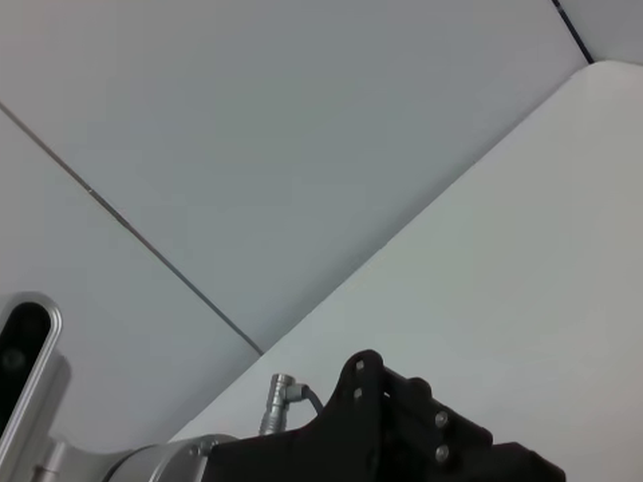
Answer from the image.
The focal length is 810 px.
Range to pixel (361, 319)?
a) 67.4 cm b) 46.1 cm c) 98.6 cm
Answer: a)
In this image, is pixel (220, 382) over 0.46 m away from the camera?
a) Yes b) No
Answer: a)
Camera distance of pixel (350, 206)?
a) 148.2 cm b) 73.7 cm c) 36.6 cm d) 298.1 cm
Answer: b)
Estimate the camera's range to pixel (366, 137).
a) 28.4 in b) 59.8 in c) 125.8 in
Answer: a)
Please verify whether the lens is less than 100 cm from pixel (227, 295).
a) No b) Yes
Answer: b)
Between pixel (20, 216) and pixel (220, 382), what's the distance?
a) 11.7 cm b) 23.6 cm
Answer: b)
